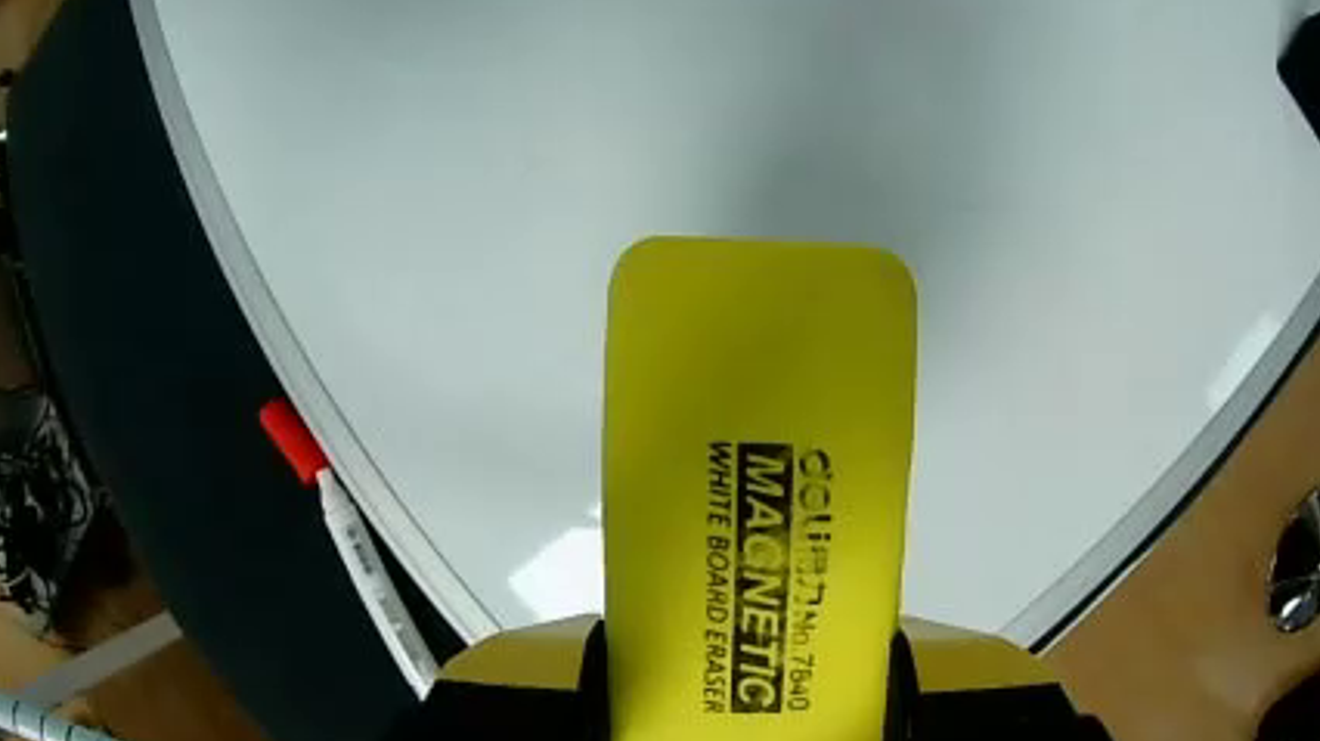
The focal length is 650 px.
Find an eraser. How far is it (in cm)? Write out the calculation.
Location: (754, 531)
Edge pixels: (602, 541), (903, 553)
Apparent span = √((903 - 602)² + (553 - 541)²) = 301 px
Real span ≈ 4.3 cm
Depth = focal length · real span / apparent span = 650 · 4.3 / 301 = 9.3 cm
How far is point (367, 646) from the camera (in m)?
0.223
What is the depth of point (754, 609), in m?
0.086
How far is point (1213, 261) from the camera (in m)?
0.244
